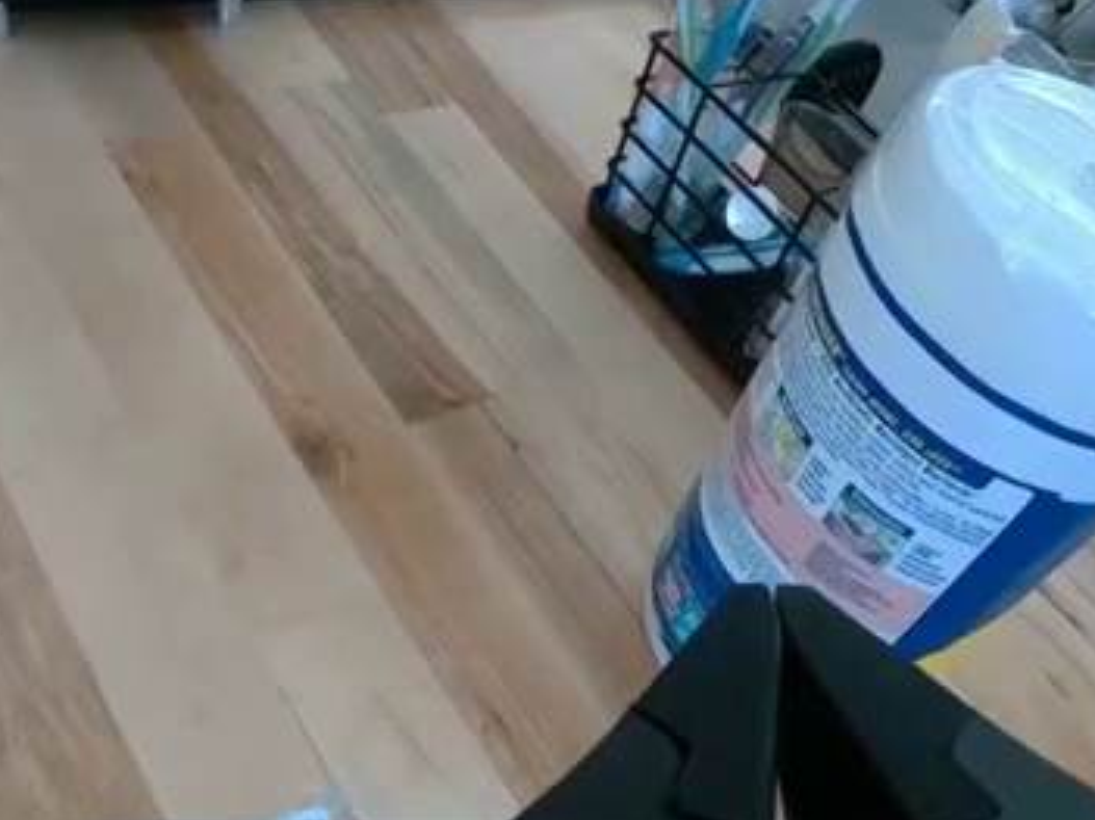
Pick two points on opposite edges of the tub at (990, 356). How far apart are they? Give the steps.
True span: about 9.8 cm
Opposite edges: (792, 288), (1084, 538)
Span in pixels = sqrt((1084 - 792)^2 + (538 - 288)^2) = 384 px
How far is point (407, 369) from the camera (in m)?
0.41
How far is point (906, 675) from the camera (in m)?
0.08
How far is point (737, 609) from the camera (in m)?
0.10
